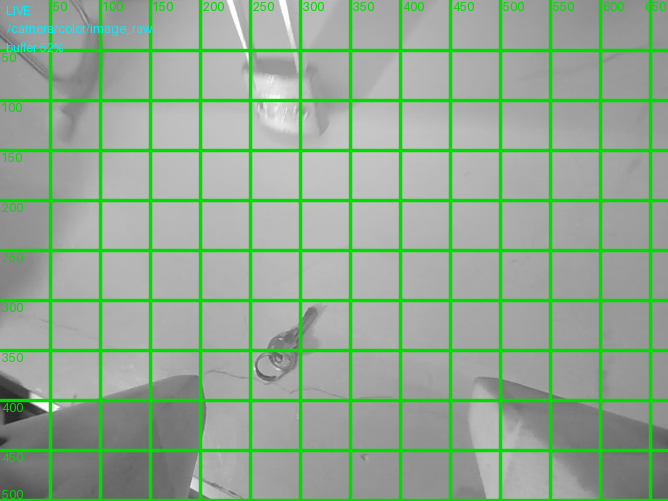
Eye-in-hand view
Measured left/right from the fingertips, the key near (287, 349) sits 2.3 centimeters to the left.
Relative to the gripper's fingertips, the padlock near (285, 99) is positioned 2.0 centimeters to the left, 5.4 centimeters up and 9.2 centimeters forward.
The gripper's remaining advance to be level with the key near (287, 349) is 7.9 centimeters.
